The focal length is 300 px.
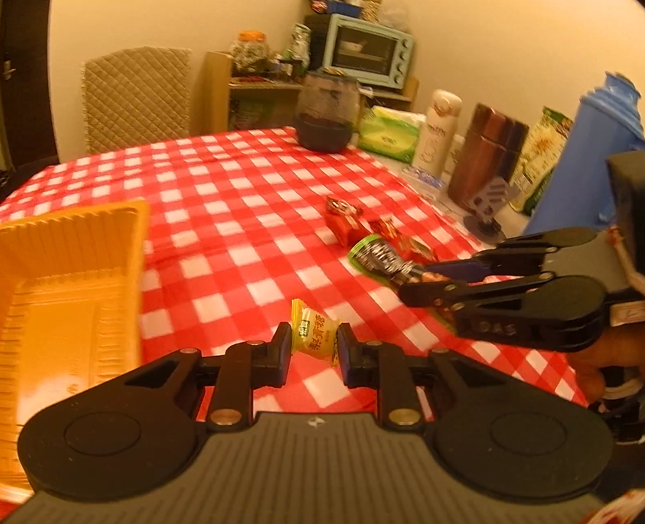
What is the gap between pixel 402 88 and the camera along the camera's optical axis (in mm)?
1303

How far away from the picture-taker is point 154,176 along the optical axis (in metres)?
0.420

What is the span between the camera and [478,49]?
2.897 ft

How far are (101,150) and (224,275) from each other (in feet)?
3.342

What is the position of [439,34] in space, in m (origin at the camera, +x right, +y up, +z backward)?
(0.534, 1.009, -1.005)

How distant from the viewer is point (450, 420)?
0.185 feet

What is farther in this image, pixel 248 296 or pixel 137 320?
pixel 248 296

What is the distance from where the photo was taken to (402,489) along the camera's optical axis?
1.59 inches

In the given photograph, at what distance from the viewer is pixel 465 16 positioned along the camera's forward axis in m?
0.849

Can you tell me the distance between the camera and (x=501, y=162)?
1.492 ft

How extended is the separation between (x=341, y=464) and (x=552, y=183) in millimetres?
505

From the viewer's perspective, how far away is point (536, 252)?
0.179 meters

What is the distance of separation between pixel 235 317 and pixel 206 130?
119.3cm

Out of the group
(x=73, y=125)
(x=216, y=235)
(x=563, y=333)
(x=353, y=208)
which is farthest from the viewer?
(x=73, y=125)

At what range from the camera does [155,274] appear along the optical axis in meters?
0.280

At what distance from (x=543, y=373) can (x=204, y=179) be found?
1.751 feet

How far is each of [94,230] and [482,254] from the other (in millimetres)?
357

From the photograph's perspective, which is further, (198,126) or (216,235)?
(198,126)

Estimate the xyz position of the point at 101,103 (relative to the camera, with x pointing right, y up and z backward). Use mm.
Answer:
(-790, 565, -767)

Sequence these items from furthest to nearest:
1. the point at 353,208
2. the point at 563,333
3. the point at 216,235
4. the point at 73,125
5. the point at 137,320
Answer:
the point at 73,125
the point at 353,208
the point at 216,235
the point at 137,320
the point at 563,333

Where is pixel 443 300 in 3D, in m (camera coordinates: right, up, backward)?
(0.076, -0.024, -0.181)

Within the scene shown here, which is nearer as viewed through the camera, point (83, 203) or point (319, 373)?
point (319, 373)

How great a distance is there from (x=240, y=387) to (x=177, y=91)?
3.946ft
